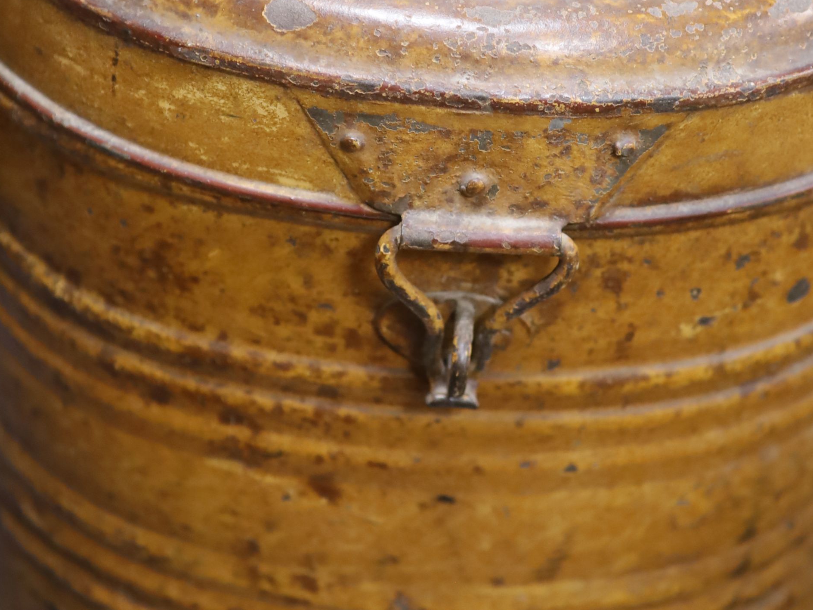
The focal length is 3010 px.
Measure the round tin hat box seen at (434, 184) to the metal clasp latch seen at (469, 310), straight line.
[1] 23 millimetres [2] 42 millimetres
[2] 42 millimetres
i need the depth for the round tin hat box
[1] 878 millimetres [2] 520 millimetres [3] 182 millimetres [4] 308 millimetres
[1] 878 millimetres
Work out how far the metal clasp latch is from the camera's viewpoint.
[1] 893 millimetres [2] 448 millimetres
[1] 893 millimetres
